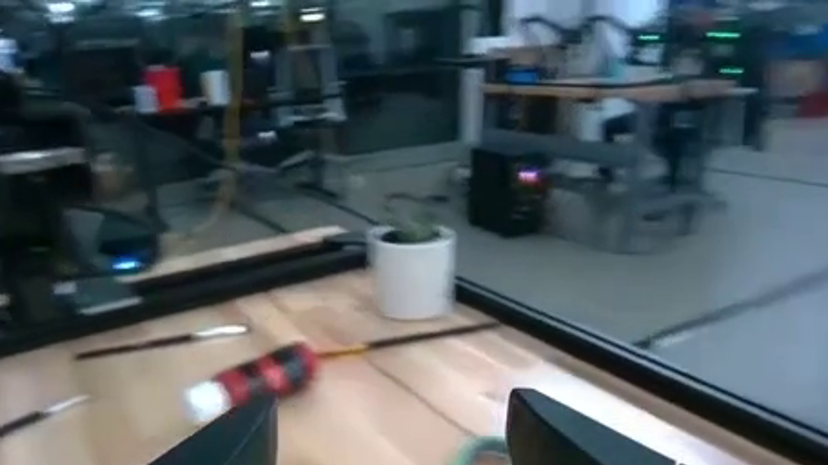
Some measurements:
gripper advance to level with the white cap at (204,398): 0.262 metres
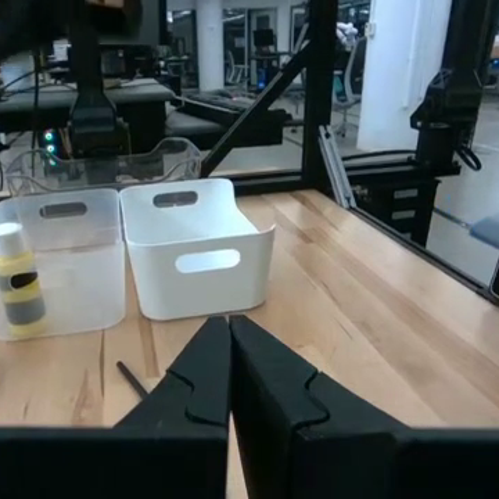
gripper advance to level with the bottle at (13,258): 0.253 metres
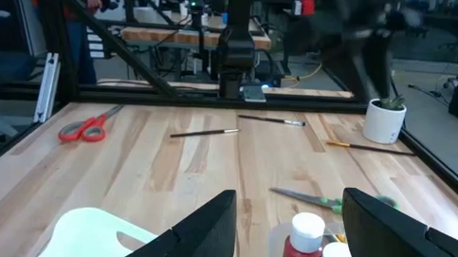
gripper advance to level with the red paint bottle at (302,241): 0.107 metres
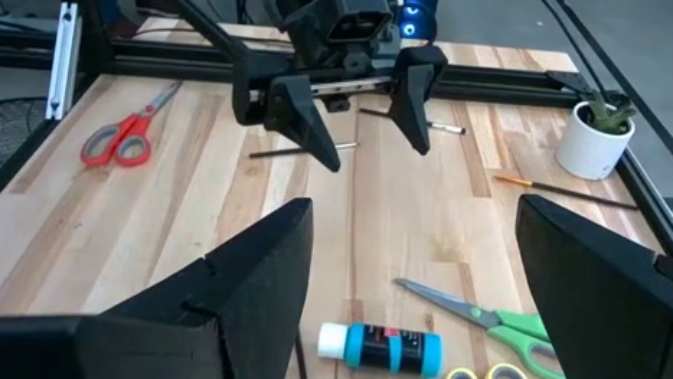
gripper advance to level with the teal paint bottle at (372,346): 0.193 metres
